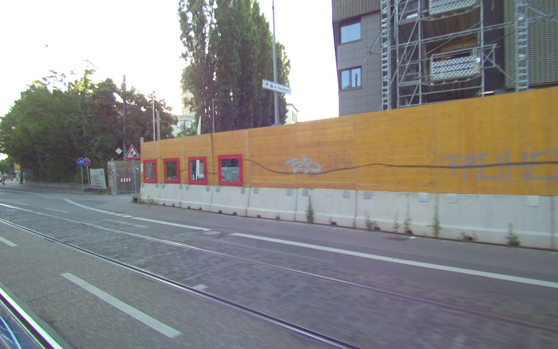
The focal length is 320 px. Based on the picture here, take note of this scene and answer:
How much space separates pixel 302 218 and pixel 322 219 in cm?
69

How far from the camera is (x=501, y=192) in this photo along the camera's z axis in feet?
22.5

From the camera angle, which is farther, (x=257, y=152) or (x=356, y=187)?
(x=257, y=152)

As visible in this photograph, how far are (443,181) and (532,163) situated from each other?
62.9 inches

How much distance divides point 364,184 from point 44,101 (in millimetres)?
35740

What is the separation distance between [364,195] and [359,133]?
161cm

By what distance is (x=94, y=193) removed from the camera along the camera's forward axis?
27294mm

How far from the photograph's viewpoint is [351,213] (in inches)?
350

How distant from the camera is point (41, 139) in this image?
3354cm

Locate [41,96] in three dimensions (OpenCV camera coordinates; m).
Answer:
(-23.85, -7.60, 31.40)

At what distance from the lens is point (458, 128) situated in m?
7.20

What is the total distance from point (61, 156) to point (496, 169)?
134 feet

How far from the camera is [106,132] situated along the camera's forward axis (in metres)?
28.0

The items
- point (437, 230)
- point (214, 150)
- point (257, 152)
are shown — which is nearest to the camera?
point (437, 230)

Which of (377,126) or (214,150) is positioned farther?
(214,150)

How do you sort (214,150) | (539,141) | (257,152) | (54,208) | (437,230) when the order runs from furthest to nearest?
(54,208) → (214,150) → (257,152) → (437,230) → (539,141)

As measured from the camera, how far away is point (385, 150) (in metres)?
8.27

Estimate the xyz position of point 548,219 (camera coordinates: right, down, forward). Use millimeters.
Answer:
(5100, 822, 6365)

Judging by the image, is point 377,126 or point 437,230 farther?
point 377,126

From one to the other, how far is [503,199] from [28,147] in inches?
1914

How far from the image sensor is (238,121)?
41.4m

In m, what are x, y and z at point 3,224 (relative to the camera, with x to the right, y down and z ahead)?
(-9.09, 1.61, 10.30)

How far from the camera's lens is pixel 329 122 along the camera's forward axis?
30.3 ft
